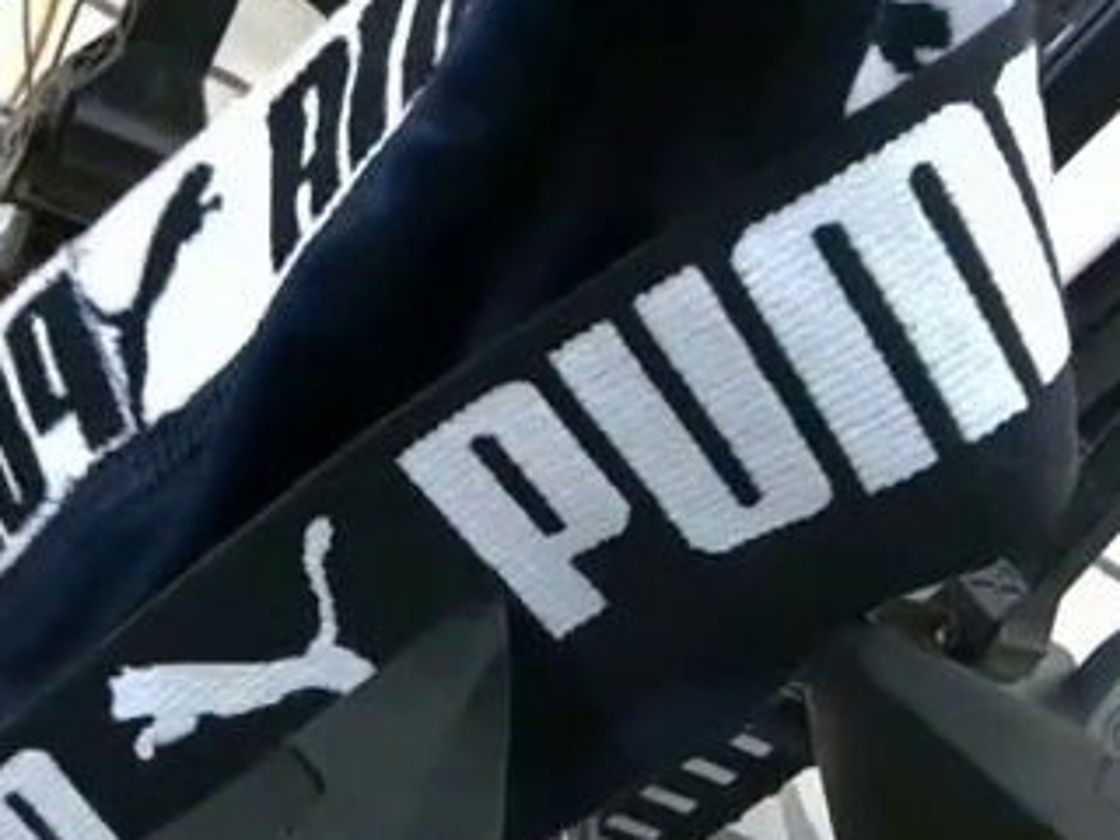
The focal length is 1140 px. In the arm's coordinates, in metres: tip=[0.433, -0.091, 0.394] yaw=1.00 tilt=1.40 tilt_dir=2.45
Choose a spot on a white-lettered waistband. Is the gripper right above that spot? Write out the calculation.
White-lettered waistband: pixel (761, 411)
Where the gripper would land: (664, 653)
Gap right in the picture ~ -0.010 m, ignoring height (the point only appears right of the landing spot because of the viewpoint)
Gap up in the picture ~ 0.002 m
Picture right, in the arm's axes = (cos(yaw), sin(yaw)) = (cos(1.00), sin(1.00)) = (0.540, 0.841)
Picture up, in the arm's axes = (-sin(yaw), cos(yaw)) = (-0.841, 0.540)
Move = gap right * picture right + gap up * picture up = -0.010 * (0.540, 0.841) + 0.002 * (-0.841, 0.540) = (-0.007, -0.007) m
Goal = tip + move = (0.433, -0.091) + (-0.007, -0.007) = (0.426, -0.098) m
Length of the move = sqrt((-0.007)**2 + (-0.007)**2) = 0.010 m
Lined up (within 0.02 m)? 0.010 < 0.02, so yes
